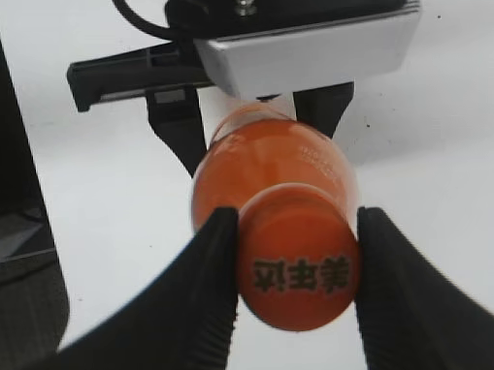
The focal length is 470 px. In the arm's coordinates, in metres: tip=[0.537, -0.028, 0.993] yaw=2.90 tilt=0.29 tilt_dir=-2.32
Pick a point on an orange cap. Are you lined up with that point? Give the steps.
Orange cap: pixel (297, 269)
Where the gripper would land: (299, 243)
Gap right in the image ≈ -0.002 m
Gap up in the image ≈ -0.003 m
Image right, in the arm's axes = (cos(yaw), sin(yaw)) = (cos(2.90), sin(2.90)) = (-0.971, 0.239)
Image up, in the arm's axes = (-sin(yaw), cos(yaw)) = (-0.239, -0.971)
Move = gap right × image right + gap up × image up = -0.002 × (-0.971, 0.239) + (-0.003) × (-0.239, -0.971) = (0.003, 0.002) m
Goal = tip + move = (0.537, -0.028) + (0.003, 0.002) = (0.540, -0.026) m
Distance to move = √(0.003² + 0.002²) = 0.004 m
Lined up (within 0.02 m)? 0.004 < 0.02, so yes
